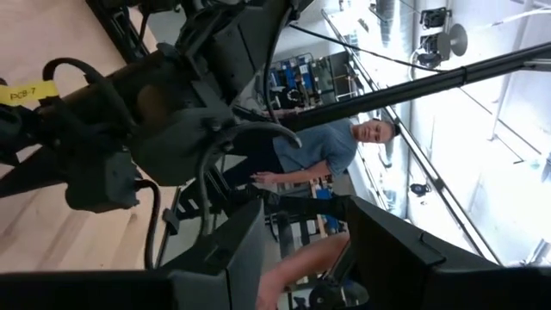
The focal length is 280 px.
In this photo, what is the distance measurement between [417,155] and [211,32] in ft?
11.452

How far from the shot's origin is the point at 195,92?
8.53 inches

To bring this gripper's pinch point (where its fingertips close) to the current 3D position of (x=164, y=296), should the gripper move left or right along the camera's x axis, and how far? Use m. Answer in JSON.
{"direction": "left", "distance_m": 0.025}

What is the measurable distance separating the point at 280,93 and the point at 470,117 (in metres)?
2.750

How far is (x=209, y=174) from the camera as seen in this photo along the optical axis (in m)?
0.770

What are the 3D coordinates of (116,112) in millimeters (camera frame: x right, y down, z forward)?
(-134, -38, 231)

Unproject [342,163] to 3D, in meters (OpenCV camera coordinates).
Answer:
(0.385, 0.031, 1.666)

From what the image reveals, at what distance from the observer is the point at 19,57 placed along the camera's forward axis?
0.327 metres

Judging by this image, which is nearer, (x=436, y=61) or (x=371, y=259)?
(x=371, y=259)

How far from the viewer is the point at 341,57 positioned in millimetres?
4628

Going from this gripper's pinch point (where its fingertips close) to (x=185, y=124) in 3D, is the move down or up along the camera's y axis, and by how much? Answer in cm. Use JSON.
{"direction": "up", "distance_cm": 4.3}

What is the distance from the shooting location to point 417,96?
625 millimetres

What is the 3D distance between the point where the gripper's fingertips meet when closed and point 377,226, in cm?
3.6

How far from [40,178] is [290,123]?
0.484 metres

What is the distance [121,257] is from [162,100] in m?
0.306

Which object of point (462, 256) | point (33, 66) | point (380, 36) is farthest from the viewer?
point (380, 36)

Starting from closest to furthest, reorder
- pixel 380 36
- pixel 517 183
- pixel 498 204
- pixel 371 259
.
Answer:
1. pixel 371 259
2. pixel 517 183
3. pixel 498 204
4. pixel 380 36

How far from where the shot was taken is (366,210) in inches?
3.54

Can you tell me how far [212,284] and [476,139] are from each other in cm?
390.0

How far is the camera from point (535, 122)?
2423mm

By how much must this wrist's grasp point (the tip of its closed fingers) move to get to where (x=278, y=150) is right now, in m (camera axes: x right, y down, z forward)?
(-0.005, -0.065, 1.535)

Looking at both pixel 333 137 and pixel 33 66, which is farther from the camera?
pixel 333 137

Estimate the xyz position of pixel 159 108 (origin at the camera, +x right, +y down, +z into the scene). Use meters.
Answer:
(-0.088, -0.037, 0.208)

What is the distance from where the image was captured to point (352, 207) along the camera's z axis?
0.099 metres

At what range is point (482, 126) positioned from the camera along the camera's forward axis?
3.053 m

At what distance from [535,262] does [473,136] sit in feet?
4.582
